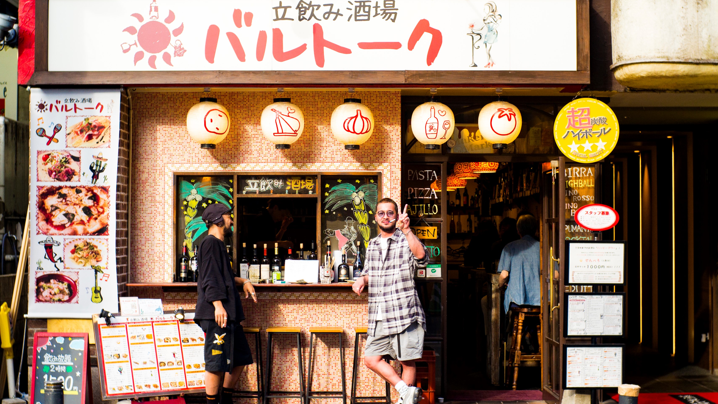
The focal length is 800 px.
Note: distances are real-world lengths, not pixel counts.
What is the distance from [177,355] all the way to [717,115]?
7.11 m

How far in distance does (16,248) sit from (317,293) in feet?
15.1

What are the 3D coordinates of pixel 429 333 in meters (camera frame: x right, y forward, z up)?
(0.77, 8.65, -1.43)

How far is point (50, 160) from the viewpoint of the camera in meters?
8.15

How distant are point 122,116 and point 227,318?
2.39 m

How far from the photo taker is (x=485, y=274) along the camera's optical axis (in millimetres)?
10336

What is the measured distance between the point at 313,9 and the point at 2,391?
5.06m

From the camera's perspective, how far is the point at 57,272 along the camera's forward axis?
319 inches

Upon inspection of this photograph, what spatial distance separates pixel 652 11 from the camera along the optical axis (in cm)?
776

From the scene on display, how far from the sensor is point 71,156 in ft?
26.7

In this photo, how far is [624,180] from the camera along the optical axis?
472 inches

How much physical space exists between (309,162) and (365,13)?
5.37 ft

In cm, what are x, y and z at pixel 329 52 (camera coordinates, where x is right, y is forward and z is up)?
(-29, 804, 149)

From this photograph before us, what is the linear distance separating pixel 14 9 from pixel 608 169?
26.7 feet

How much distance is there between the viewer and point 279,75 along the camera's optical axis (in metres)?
8.02

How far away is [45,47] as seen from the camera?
803cm

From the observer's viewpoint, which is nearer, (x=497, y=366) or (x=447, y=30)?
(x=447, y=30)

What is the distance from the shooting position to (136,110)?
8547 millimetres

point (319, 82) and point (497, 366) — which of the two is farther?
point (497, 366)

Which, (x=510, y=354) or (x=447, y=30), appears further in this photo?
(x=510, y=354)

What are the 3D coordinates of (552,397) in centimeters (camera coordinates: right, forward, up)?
(205, 837, -207)
